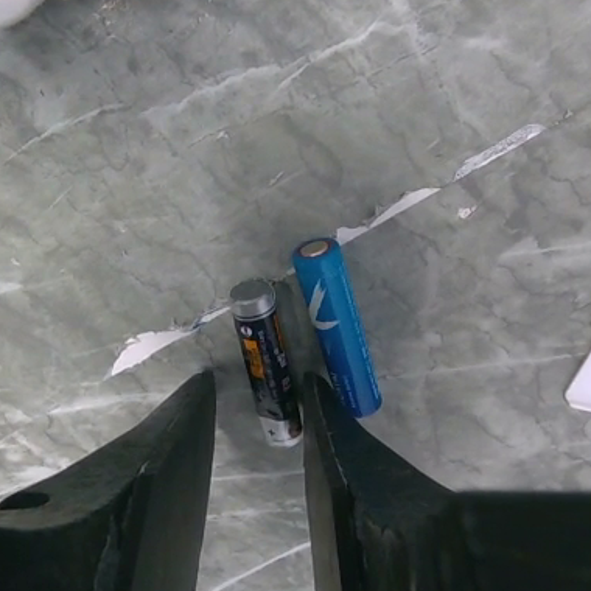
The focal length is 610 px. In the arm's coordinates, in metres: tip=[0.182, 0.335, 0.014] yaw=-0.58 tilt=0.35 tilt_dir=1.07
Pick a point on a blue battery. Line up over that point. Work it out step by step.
Blue battery: pixel (319, 265)
Going straight down, the gripper lands at: (255, 388)
Error right in the picture ≈ 0.014 m
Error up in the picture ≈ 0.037 m
Picture right, in the arm's axes = (cos(yaw), sin(yaw)) = (cos(-0.58), sin(-0.58)) = (0.836, -0.548)
Picture up, in the arm's axes = (-sin(yaw), cos(yaw)) = (0.548, 0.836)
Move = error right × picture right + error up × picture up = 0.014 × (0.836, -0.548) + 0.037 × (0.548, 0.836) = (0.032, 0.023) m
New position = tip + move = (0.182, 0.335) + (0.032, 0.023) = (0.214, 0.358) m
Length of the move = √(0.032² + 0.023²) = 0.039 m
Lined up before the move (within 0.02 m)? 0.039 ≥ 0.02, so no
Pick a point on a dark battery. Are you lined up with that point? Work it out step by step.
Dark battery: pixel (254, 299)
Going straight down, the gripper lands at: (255, 388)
Error right in the picture ≈ 0.001 m
Error up in the picture ≈ 0.027 m
Picture right, in the arm's axes = (cos(yaw), sin(yaw)) = (cos(-0.58), sin(-0.58)) = (0.836, -0.548)
Picture up, in the arm's axes = (-sin(yaw), cos(yaw)) = (0.548, 0.836)
Move = error right × picture right + error up × picture up = 0.001 × (0.836, -0.548) + 0.027 × (0.548, 0.836) = (0.016, 0.022) m
New position = tip + move = (0.182, 0.335) + (0.016, 0.022) = (0.198, 0.357) m
Length of the move = √(0.016² + 0.022²) = 0.027 m
Lined up (within 0.02 m)? 0.027 ≥ 0.02, so no
